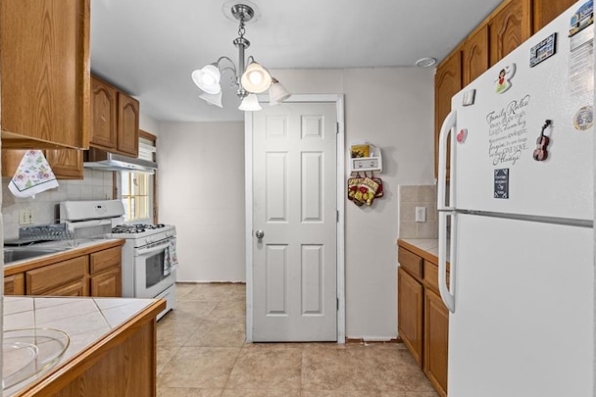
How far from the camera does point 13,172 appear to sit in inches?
89.8

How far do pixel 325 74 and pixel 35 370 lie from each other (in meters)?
2.62

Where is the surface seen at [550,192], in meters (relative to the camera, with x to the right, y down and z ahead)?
(0.61, -0.01, 0.78)

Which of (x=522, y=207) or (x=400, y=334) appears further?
(x=400, y=334)

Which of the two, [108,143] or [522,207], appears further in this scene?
[108,143]

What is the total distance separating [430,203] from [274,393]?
1.87m

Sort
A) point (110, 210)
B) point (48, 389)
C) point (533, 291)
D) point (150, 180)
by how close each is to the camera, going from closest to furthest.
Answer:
point (48, 389) < point (533, 291) < point (110, 210) < point (150, 180)

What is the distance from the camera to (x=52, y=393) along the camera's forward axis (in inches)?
26.2

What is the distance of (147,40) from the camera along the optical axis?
2.25 meters

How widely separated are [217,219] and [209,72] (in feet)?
10.4

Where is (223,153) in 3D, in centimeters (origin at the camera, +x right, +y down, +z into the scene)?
(-109, -65, 466)

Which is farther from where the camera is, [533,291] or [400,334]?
[400,334]

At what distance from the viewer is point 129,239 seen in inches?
116

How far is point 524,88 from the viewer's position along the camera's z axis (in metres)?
0.88

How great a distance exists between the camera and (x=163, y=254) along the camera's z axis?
11.1 ft

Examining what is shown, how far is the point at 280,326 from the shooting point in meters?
2.76

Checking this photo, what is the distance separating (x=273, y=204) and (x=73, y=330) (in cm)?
195

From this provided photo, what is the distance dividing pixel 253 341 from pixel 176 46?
242 centimetres

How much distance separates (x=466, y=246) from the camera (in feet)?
3.90

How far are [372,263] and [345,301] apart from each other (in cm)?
40

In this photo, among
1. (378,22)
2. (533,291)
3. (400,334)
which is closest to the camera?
(533,291)

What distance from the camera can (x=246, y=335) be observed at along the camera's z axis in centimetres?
278

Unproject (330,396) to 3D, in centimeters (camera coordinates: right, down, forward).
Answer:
(20, 123, 201)
